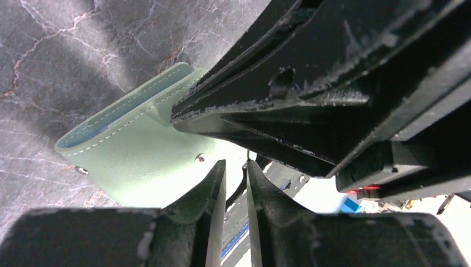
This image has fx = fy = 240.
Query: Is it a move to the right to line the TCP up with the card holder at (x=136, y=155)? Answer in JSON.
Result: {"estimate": false}
